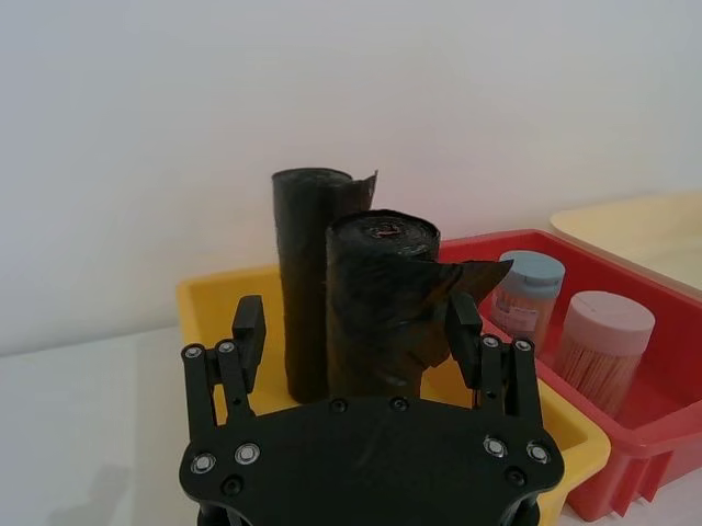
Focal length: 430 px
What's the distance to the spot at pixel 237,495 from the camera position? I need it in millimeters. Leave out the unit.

98

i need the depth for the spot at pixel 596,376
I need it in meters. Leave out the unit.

0.295

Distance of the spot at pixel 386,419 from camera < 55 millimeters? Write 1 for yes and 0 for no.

0

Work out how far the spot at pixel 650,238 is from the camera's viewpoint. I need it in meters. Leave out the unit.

0.614

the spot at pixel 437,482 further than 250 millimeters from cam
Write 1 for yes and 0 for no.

0

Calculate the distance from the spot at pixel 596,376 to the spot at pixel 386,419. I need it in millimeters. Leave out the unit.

241

